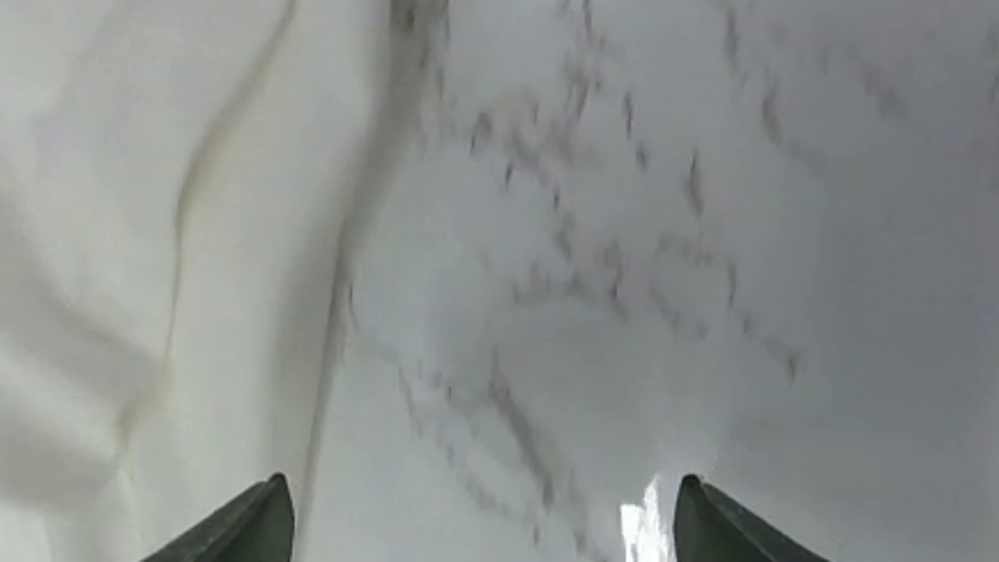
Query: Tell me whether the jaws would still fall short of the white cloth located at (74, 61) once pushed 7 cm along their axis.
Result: Yes.
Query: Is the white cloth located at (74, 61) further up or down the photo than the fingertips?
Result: Up.
